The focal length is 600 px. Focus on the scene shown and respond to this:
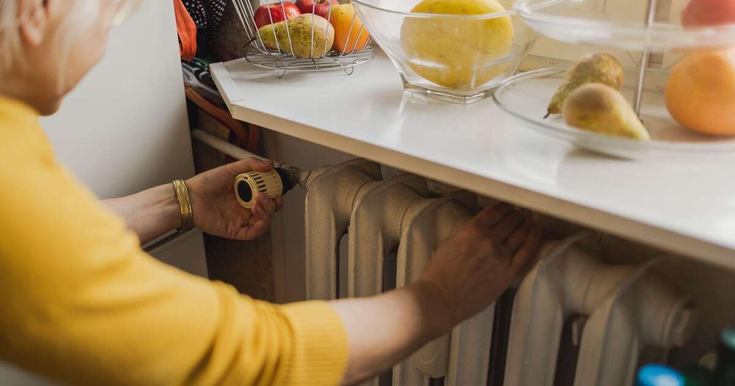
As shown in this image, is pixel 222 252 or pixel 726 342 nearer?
pixel 726 342

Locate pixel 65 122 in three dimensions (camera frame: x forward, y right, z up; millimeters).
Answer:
(823, -417, 97)

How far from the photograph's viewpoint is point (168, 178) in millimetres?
984

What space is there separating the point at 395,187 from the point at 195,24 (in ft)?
1.60

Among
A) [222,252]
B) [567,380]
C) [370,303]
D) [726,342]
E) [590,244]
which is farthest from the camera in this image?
[222,252]

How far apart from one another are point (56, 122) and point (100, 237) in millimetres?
476

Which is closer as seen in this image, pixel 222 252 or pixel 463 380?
pixel 463 380

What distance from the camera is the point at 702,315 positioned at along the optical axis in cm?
69

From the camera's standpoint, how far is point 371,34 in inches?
31.1

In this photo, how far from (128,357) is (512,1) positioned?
2.37 ft

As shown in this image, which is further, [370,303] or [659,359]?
[659,359]

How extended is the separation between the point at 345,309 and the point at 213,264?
0.78m

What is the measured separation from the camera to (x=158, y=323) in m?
0.44

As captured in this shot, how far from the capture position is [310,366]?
1.66 feet

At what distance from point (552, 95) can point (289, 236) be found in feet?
2.26

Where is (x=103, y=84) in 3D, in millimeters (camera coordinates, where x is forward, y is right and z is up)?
(853, -377, 155)

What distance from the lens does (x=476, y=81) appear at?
2.44ft

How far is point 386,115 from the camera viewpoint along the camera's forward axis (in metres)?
0.73

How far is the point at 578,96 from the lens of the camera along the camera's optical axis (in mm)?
573

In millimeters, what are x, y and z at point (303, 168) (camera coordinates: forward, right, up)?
(1143, -123, 46)

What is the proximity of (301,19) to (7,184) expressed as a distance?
556 mm

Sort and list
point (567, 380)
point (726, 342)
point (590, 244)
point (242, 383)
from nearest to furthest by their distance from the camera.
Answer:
1. point (726, 342)
2. point (242, 383)
3. point (590, 244)
4. point (567, 380)

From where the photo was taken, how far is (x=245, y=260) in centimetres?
127
